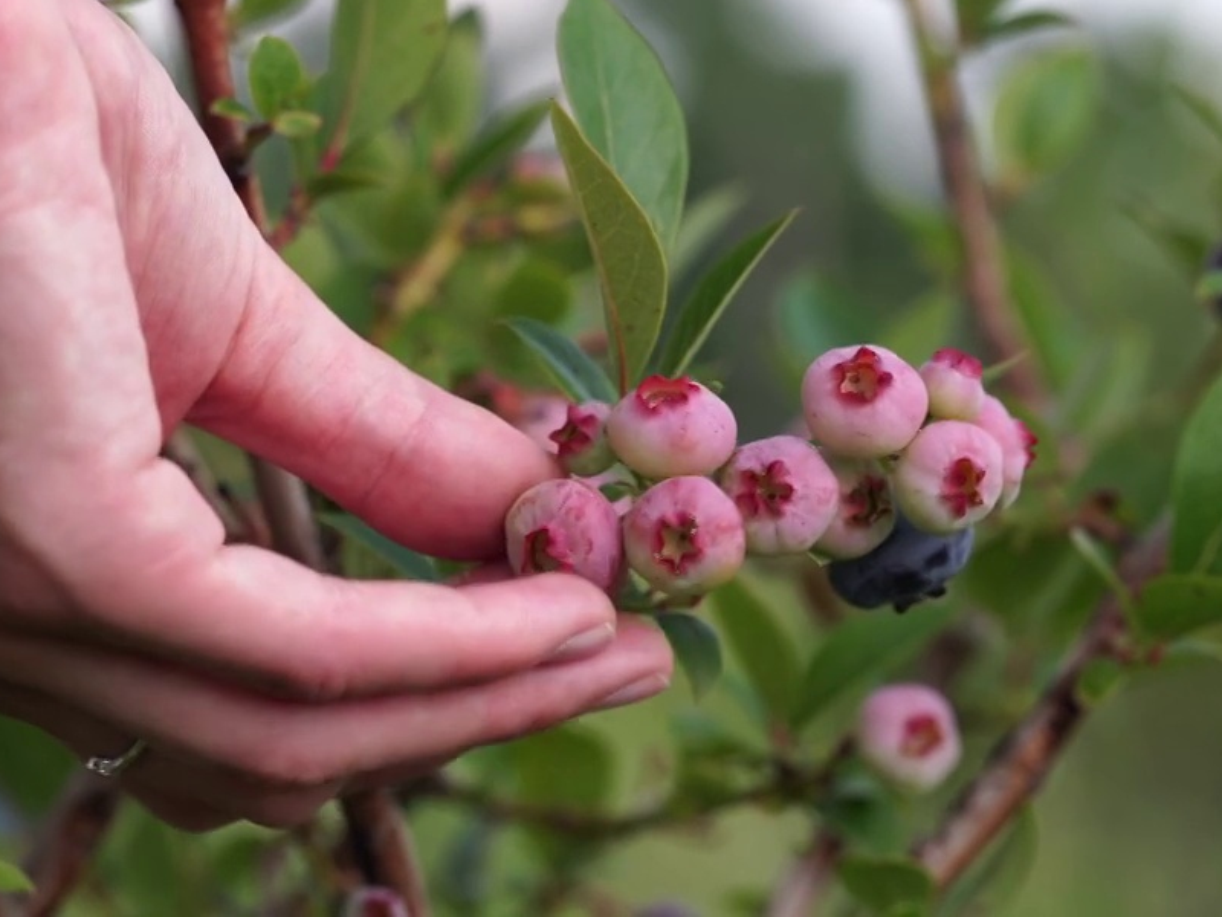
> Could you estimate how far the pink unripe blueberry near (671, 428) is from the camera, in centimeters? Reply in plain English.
From the viewpoint of this photo, the pink unripe blueberry near (671, 428) is 27 cm away.
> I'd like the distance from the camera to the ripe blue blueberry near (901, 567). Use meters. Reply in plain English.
The ripe blue blueberry near (901, 567) lies at roughly 0.29 m from the camera.
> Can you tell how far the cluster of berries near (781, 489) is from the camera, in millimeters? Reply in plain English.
The depth of the cluster of berries near (781, 489) is 269 mm.
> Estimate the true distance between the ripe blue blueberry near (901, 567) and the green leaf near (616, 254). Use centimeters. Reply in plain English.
The distance of the ripe blue blueberry near (901, 567) from the green leaf near (616, 254) is about 4 cm.
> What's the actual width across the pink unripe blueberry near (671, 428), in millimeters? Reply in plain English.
The pink unripe blueberry near (671, 428) has a width of 12 mm.
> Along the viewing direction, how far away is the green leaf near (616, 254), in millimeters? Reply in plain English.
The green leaf near (616, 254) lies at roughly 281 mm from the camera.
